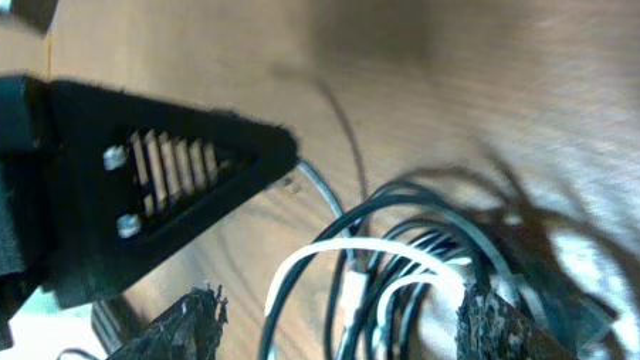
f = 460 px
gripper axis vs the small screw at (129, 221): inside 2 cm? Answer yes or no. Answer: no
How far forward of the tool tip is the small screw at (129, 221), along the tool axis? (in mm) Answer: Around 44 mm forward.
